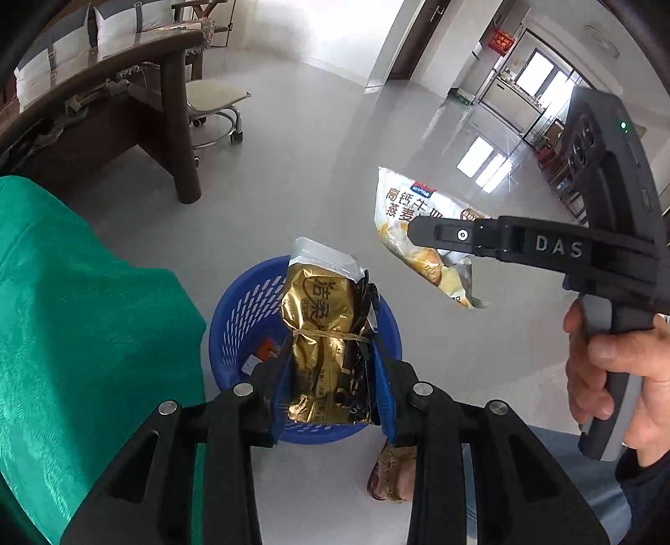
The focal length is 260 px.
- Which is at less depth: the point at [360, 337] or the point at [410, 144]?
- the point at [360, 337]
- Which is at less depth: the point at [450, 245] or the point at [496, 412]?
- the point at [496, 412]
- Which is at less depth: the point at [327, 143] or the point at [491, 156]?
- the point at [327, 143]
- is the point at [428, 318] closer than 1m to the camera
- yes
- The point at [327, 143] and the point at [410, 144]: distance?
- 0.567m
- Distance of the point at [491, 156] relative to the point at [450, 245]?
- 2.406m
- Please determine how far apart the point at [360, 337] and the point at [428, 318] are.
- 0.683m
